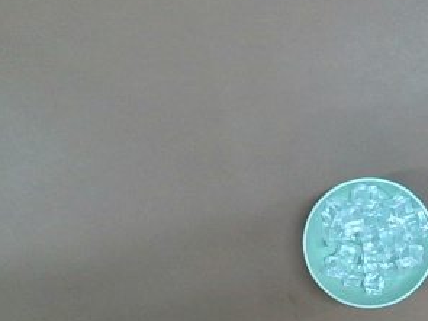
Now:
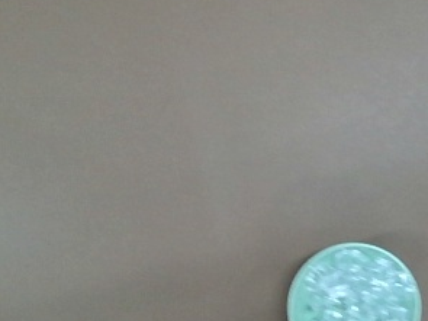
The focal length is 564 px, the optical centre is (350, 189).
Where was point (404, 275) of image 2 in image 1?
[421, 212]
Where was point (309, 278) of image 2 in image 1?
[325, 212]
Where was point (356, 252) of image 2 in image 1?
[373, 187]
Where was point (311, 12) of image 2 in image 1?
out of view
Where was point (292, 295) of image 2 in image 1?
[308, 229]
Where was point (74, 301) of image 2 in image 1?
[96, 228]
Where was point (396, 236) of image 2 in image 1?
[415, 173]
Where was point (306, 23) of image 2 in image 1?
out of view
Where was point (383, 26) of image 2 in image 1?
out of view
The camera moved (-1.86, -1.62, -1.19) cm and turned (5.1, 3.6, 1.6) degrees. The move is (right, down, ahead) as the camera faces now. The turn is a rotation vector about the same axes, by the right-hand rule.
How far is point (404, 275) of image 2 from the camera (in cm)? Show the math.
In image 1: (421, 212)
Lens distortion: small
Without the rotation = (421, 212) rotated by (-5.1, -3.6, -1.6) degrees = (387, 261)
Parallax in x = 387 - 404 = -17 px
Pixels from centre = 387 - 350 = 37 px
Depth = (focal length · move right - pixels from centre · move ahead) / parallax = (564 · (-1.86) - 37 · (-1.19)) / (-17) = (-1049.04 - (-44.03)) / (-17) = -1005.01 / (-17) = 59.1 cm
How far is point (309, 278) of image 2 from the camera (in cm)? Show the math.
In image 1: (325, 212)
Lens distortion: small
Without the rotation = (325, 212) rotated by (-5.1, -3.6, -1.6) degrees = (290, 264)
Parallax in x = 290 - 309 = -19 px
Pixels from centre = 290 - 350 = -60 px
Depth = (focal length · move right - pixels from centre · move ahead) / parallax = (564 · (-1.86) - (-60) · (-1.19)) / (-19) = (-1049.04 - 71.4) / (-19) = -1120.44 / (-19) = 59.0 cm
